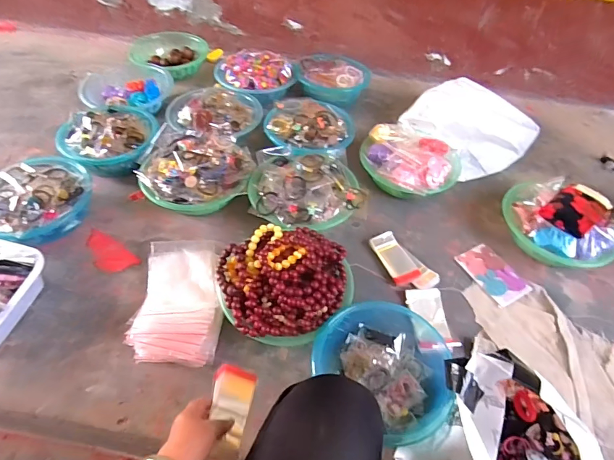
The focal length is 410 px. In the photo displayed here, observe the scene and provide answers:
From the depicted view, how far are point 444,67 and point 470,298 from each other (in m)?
0.861

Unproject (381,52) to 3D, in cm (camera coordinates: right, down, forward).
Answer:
(25.2, -60.2, 137.7)

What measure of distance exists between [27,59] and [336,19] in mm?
1024

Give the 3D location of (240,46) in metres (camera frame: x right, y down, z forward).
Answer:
(-0.222, -0.616, 1.370)

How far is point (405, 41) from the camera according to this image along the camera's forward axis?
52.18 inches

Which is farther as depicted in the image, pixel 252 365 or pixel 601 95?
pixel 601 95

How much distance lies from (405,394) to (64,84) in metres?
1.299

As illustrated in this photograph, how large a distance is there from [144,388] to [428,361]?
0.477 m

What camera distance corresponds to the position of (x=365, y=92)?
1.295m

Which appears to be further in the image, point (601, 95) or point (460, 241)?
point (601, 95)

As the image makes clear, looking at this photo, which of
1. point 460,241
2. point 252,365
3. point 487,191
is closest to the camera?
point 252,365

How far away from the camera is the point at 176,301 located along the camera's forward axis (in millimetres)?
739

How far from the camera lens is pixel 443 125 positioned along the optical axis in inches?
43.31

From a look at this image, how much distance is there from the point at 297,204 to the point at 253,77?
0.508 m

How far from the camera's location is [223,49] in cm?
139.6

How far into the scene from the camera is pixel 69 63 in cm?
140.3

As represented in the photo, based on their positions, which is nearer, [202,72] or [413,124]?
[413,124]

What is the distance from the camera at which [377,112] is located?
1.221 meters

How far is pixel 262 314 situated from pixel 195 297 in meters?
0.155

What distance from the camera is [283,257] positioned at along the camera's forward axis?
27.14 inches

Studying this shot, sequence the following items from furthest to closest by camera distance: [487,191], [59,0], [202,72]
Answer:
[59,0], [202,72], [487,191]

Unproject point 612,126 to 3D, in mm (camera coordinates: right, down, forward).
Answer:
(981, -330, 1294)

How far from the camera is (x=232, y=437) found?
55.6 centimetres
